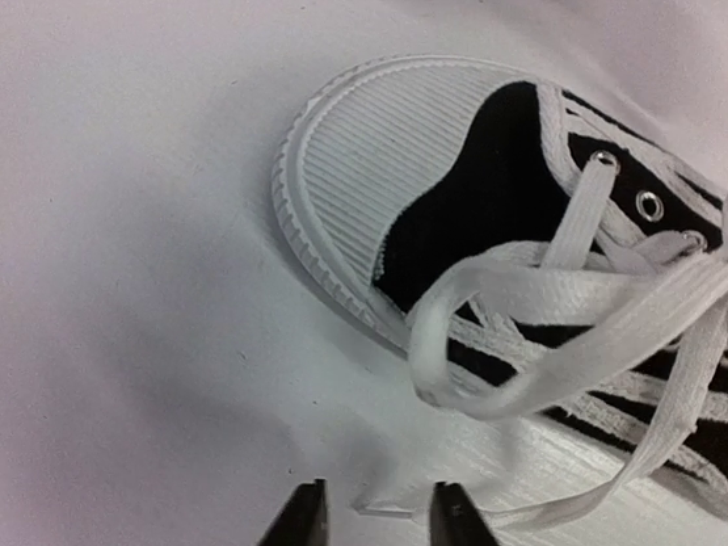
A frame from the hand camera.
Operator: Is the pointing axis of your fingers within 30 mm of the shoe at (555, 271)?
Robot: no
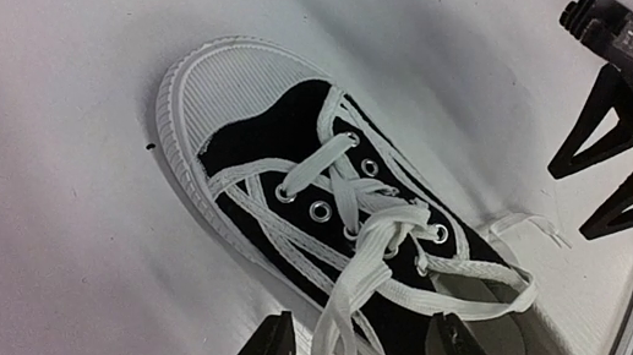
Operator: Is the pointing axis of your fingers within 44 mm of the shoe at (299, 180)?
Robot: yes
